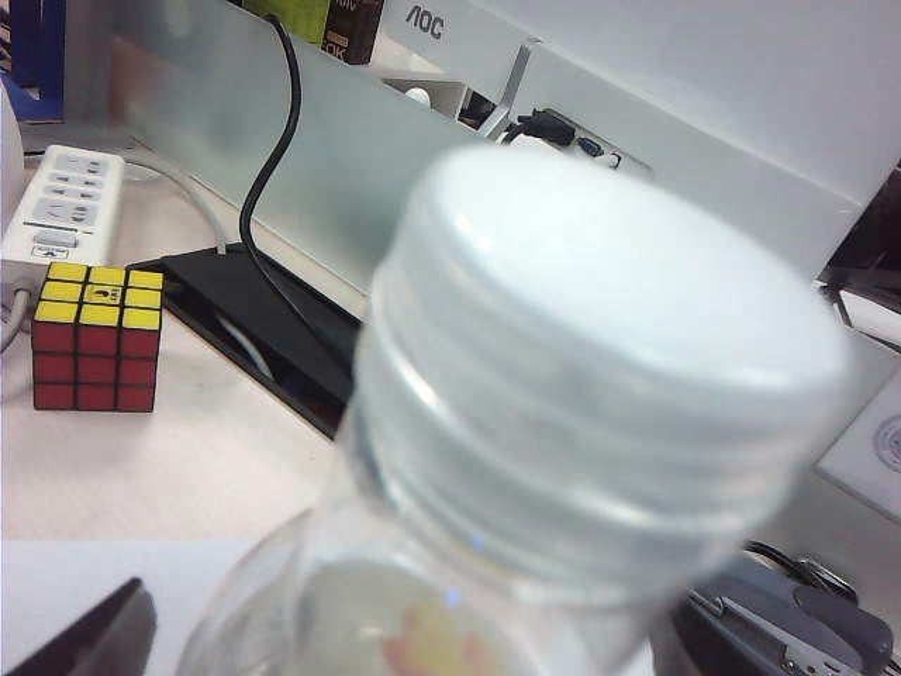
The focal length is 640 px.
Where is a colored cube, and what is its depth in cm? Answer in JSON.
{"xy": [99, 316], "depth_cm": 32.5}
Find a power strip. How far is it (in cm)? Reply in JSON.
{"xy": [64, 218], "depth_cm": 41.3}
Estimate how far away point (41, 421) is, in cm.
33.2
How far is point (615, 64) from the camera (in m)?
0.53
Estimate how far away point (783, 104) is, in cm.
45.6
